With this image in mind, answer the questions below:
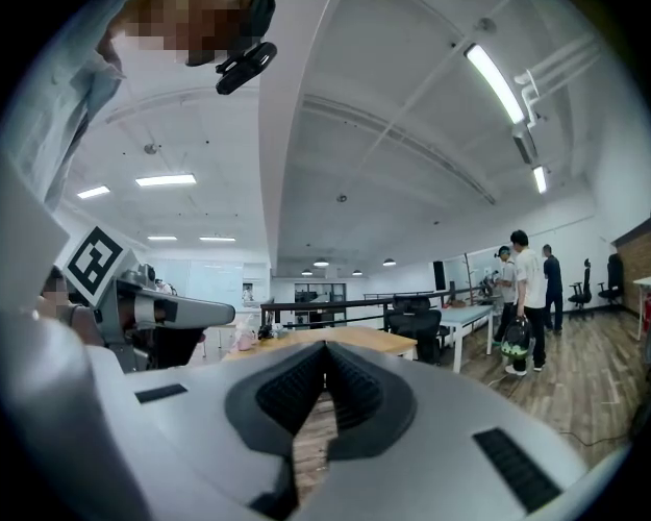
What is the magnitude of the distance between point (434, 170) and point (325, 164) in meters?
2.33

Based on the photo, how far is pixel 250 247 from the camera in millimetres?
5650

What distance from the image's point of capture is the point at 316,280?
23.912 ft

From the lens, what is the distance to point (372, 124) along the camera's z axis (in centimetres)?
182.8

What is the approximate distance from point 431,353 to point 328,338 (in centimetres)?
100.8

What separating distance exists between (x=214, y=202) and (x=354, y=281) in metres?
6.46

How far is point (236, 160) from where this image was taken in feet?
8.61

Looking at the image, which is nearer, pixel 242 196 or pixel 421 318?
pixel 421 318

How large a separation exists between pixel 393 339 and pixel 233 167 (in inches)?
154.79

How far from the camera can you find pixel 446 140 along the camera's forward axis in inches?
69.82

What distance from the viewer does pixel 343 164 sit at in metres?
2.75

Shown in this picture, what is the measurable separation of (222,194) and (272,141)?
3.55 metres

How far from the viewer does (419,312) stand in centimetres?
116.4

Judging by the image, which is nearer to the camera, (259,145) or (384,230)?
(259,145)

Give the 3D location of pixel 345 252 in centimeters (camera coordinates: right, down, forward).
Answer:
(88.9, -35.2, 696.7)

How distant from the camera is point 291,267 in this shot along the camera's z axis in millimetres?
6955

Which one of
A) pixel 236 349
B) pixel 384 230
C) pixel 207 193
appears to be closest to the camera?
pixel 236 349

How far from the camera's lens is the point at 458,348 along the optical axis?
1185 mm

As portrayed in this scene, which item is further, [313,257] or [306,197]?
[313,257]

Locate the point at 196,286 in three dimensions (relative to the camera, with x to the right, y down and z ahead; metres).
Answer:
(-4.418, 0.855, 4.443)

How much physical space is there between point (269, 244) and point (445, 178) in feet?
13.90

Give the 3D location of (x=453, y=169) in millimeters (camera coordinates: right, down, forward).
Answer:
(2591, -1870, 2377)

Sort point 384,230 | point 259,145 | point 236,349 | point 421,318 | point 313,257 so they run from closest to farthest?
point 236,349 → point 259,145 → point 421,318 → point 384,230 → point 313,257
